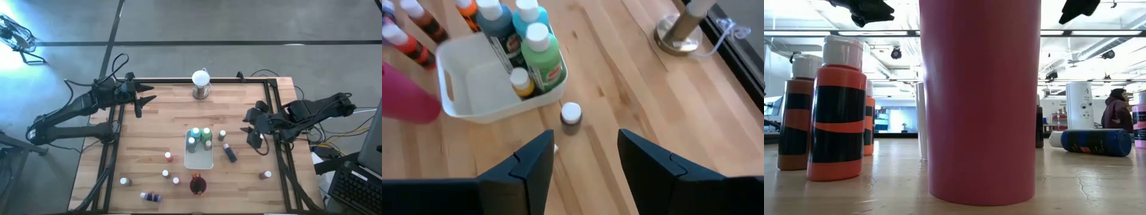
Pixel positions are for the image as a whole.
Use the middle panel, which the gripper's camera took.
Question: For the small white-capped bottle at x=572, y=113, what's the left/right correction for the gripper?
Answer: left: 0.4 inches

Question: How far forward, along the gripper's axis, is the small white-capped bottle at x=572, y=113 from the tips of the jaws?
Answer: 5.9 inches

